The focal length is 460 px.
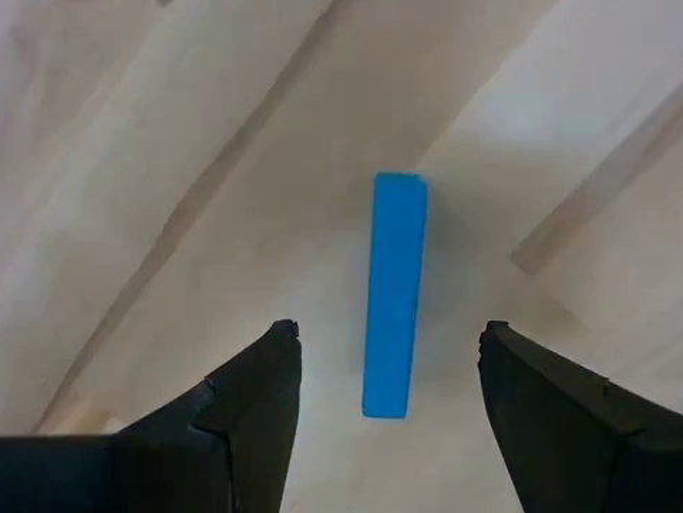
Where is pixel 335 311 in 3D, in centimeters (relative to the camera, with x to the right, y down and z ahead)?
(-0.2, 2.0, 16.6)

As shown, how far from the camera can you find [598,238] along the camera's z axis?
15.1 centimetres

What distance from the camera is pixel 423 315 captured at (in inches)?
6.45

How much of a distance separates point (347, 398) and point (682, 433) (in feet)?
0.42

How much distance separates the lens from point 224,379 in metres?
0.07

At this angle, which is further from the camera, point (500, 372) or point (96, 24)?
point (96, 24)

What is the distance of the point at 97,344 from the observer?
177mm

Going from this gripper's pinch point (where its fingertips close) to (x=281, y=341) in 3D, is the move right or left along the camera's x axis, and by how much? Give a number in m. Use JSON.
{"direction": "left", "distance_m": 0.024}

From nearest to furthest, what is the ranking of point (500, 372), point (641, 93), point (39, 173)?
point (500, 372) → point (641, 93) → point (39, 173)

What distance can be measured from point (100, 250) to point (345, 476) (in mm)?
129

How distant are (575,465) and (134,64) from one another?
15.6 centimetres

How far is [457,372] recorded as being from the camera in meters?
0.17

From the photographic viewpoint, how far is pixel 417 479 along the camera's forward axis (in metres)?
0.18

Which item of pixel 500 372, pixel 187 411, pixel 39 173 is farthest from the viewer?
pixel 39 173

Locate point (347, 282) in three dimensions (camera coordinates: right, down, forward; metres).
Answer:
(0.002, 0.009, 0.162)

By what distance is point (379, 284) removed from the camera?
0.441ft

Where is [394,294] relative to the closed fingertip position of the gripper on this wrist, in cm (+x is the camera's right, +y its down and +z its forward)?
(0.4, -0.9, 2.5)

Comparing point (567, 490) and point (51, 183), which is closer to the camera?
point (567, 490)

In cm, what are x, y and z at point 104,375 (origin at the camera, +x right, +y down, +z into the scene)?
(-9.3, 4.7, 18.1)

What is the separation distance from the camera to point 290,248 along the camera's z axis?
0.16 meters

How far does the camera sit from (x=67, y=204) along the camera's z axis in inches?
6.33

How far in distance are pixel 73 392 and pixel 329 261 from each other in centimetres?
11.8

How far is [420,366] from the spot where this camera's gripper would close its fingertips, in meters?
0.07

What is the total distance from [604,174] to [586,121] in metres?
0.02

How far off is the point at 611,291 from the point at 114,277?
6.91 inches

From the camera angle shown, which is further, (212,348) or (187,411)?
(212,348)

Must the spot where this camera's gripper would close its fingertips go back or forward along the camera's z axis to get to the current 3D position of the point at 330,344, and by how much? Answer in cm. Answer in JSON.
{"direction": "forward", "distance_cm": 6.0}
